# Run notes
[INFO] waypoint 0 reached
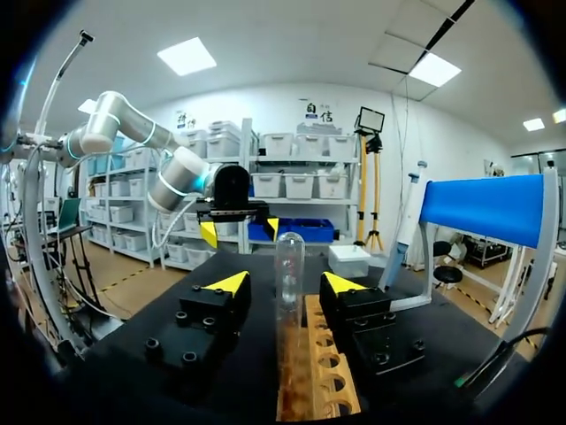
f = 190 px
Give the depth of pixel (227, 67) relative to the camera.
6 feet.

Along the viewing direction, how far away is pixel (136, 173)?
8 feet.

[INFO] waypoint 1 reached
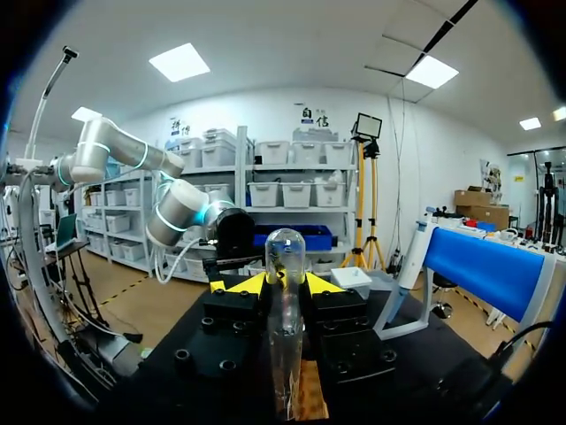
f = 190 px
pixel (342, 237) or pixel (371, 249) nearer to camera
Pixel (371, 249).

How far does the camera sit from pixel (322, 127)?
7 feet.

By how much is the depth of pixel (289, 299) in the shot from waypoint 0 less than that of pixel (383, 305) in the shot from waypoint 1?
1 foot.

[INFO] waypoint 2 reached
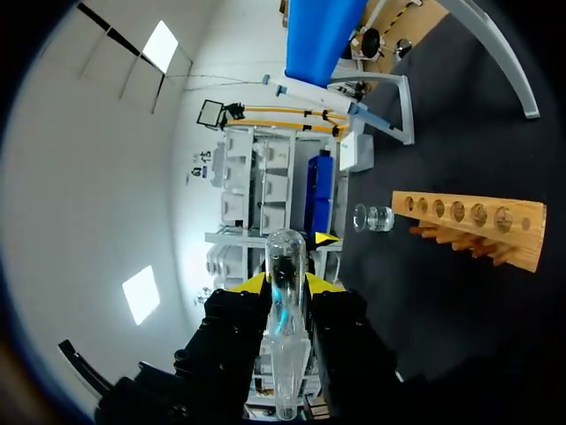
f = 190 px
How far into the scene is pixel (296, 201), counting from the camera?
8 feet.

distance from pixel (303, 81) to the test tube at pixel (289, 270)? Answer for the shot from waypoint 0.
9 feet.

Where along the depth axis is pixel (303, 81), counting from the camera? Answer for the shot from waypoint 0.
7 feet.

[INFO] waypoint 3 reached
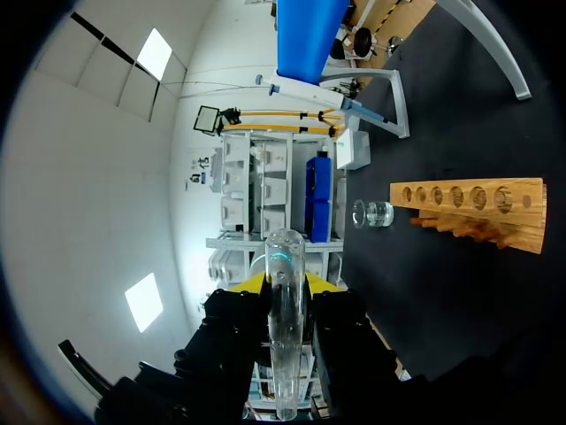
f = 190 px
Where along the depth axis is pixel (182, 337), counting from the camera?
7 feet.

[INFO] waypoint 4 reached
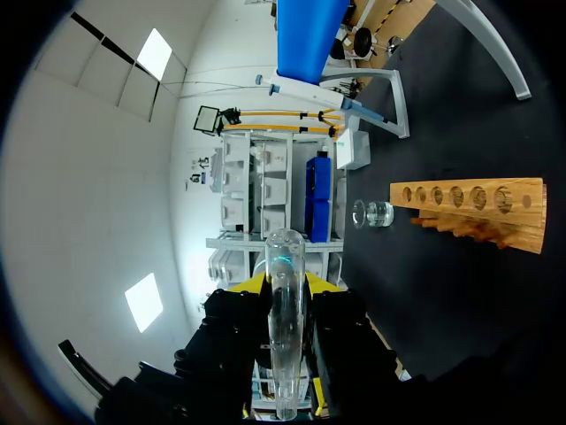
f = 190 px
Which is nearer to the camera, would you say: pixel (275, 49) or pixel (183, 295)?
Pixel (275, 49).

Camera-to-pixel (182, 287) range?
8 feet.

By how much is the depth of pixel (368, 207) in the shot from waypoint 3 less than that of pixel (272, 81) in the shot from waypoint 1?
6 feet.

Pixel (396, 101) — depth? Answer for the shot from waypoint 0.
7 feet.

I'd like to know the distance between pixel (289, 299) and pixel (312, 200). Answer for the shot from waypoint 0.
5 feet.

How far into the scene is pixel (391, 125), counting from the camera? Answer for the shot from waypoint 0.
7 feet.

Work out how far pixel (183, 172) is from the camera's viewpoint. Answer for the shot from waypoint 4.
8 feet.

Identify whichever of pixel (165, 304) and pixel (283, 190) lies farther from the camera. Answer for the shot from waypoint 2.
Pixel (165, 304).

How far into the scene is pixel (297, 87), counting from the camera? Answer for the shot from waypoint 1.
7 feet.

